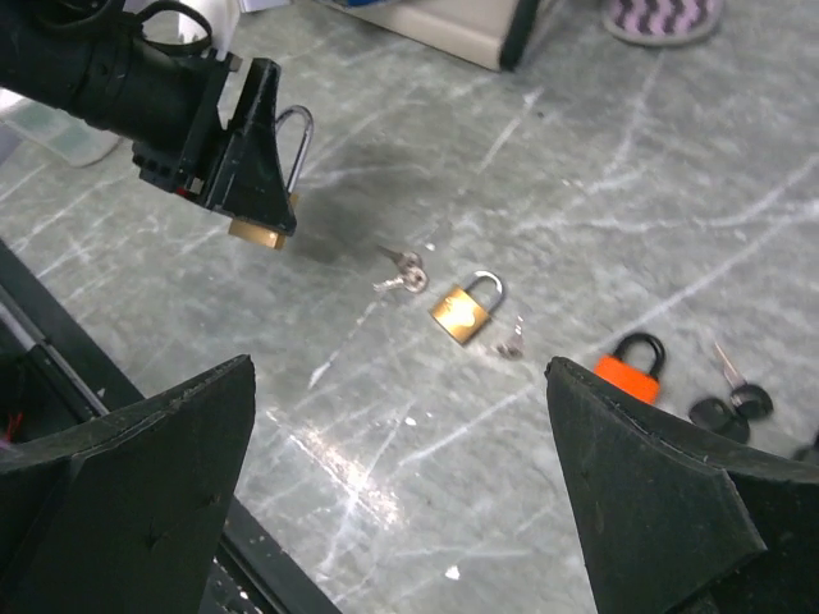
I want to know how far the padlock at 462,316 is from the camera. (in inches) 15.0
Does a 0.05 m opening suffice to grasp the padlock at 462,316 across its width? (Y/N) Y
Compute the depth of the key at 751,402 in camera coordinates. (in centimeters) 32.3
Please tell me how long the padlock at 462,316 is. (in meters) 0.058
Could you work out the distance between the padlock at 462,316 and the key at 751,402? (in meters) 0.199
